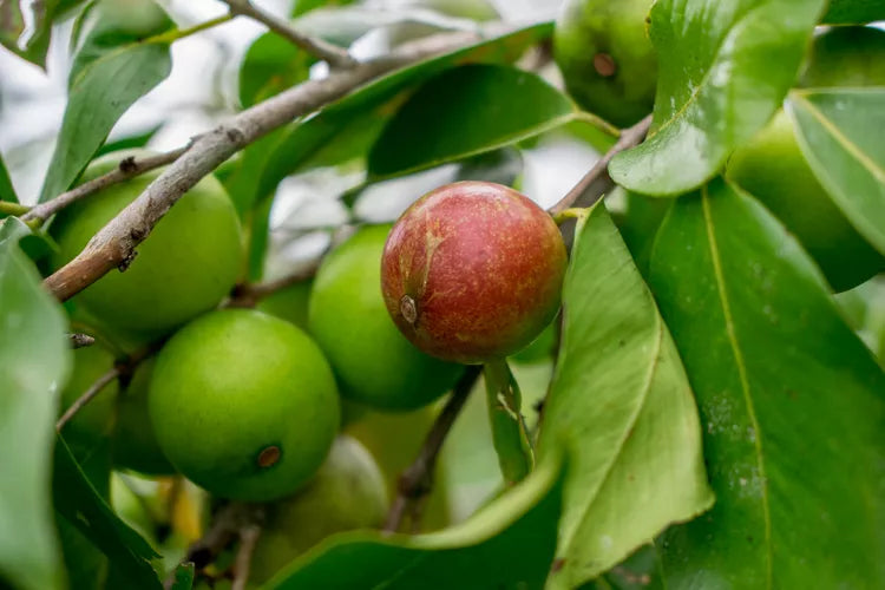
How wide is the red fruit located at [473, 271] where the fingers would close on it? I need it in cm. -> 2.5cm
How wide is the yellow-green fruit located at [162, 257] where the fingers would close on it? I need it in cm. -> 2.9cm
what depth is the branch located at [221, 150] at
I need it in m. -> 0.199m
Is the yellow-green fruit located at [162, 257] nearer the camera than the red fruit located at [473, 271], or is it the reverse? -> The red fruit
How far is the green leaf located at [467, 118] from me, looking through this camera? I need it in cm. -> 22.8cm
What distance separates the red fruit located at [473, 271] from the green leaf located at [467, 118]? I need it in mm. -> 52mm
